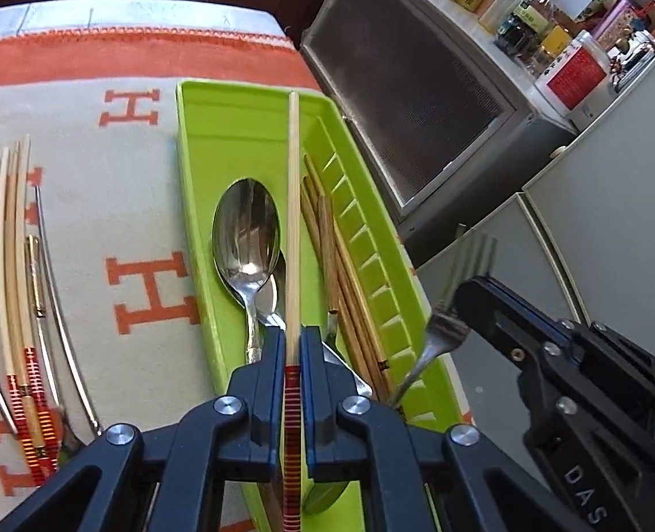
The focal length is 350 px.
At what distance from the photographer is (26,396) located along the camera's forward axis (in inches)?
4.44

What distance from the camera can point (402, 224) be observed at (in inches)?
26.67

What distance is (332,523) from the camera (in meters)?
0.16

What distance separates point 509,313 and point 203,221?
17.6cm

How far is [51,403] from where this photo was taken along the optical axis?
12.2cm

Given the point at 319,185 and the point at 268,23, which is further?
the point at 268,23

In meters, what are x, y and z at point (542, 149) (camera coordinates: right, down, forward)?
(0.361, -0.183, 0.481)

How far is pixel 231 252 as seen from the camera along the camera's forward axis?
0.18 m

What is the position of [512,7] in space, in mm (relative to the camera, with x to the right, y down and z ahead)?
(420, -540, 527)

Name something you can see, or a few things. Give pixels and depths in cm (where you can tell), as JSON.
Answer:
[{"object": "fork", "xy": [447, 334]}, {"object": "chopstick", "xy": [292, 225]}, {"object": "green tray", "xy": [212, 151], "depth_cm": 23.3}]

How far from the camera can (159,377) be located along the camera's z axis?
0.16 meters

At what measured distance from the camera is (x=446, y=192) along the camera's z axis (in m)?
0.58

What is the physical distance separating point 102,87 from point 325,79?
65.0 centimetres

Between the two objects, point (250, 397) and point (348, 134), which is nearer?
point (250, 397)

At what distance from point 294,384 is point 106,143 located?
0.20 metres

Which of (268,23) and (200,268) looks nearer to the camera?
(200,268)

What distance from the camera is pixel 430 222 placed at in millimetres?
649

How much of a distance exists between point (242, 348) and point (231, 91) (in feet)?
0.55
